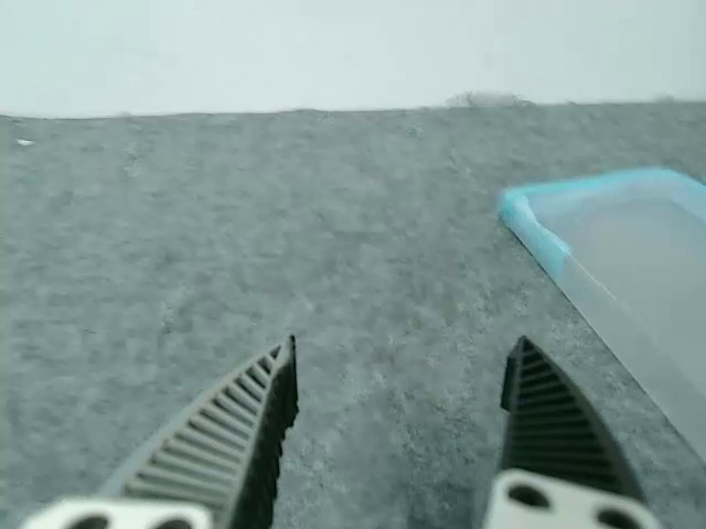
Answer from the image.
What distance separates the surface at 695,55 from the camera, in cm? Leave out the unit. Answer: 37.8
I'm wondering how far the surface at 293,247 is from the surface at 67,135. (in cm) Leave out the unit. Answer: 22.9
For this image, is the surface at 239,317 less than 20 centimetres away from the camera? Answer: no
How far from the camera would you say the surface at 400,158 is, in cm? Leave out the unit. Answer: 35.5
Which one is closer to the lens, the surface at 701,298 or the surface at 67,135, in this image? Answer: surface at 701,298
